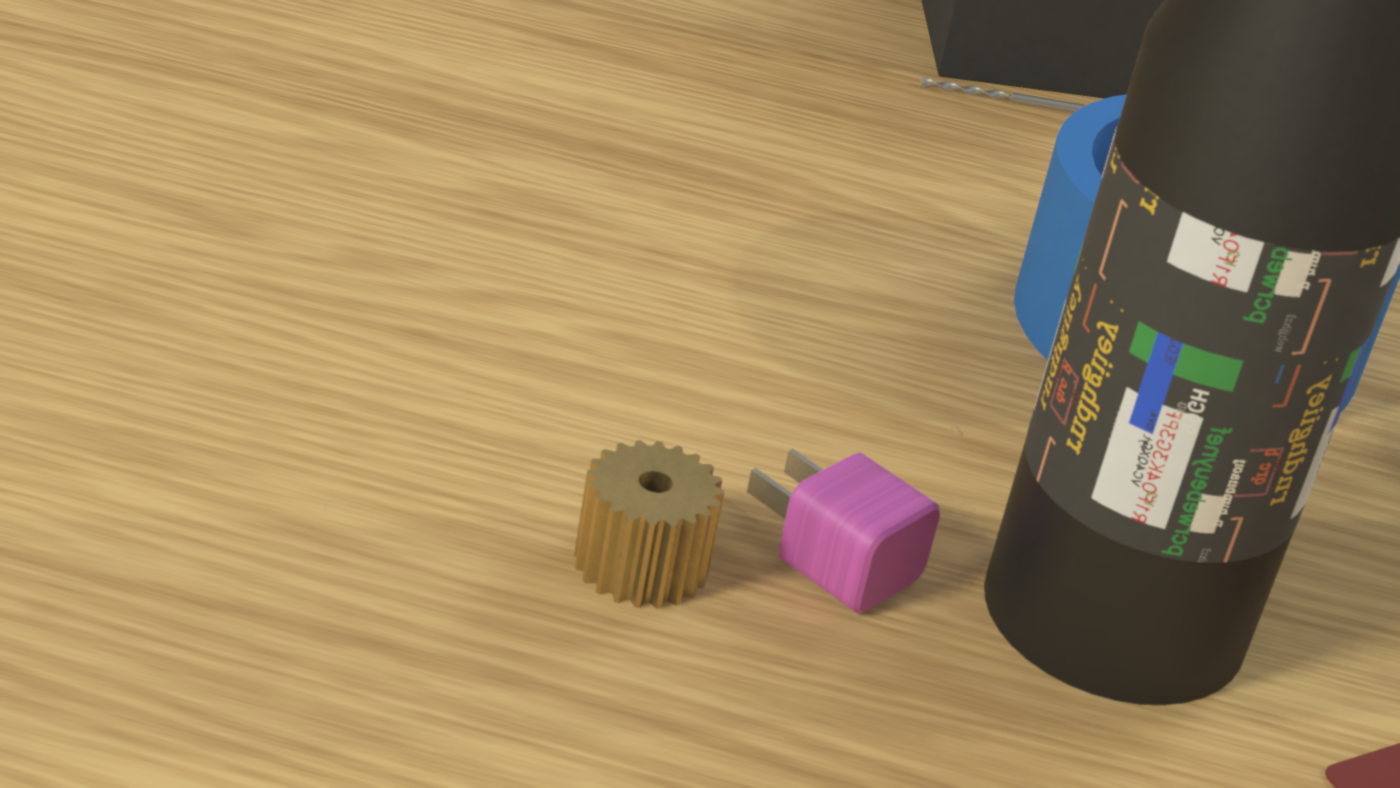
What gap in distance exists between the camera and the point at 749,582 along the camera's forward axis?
0.493 metres

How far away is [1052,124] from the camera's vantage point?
0.701 metres

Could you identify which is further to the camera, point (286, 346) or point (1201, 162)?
point (286, 346)

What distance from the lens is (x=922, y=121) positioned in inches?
27.12

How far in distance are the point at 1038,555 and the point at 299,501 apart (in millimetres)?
161

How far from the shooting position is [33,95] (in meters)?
0.619

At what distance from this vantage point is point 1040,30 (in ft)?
2.319

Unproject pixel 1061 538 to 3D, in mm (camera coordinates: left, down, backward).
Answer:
(-76, 30, -468)

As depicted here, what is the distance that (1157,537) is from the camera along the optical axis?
454 mm

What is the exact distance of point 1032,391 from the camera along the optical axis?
1.882 feet

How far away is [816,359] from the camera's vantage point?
570 mm

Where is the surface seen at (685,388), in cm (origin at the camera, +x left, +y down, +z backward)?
(0.4, -0.1, -55.1)

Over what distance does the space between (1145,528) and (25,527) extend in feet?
0.765

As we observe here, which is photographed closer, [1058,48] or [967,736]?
[967,736]

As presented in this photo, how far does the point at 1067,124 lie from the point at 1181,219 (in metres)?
0.178

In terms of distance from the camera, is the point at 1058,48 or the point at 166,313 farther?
the point at 1058,48

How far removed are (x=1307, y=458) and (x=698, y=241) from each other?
0.682 ft
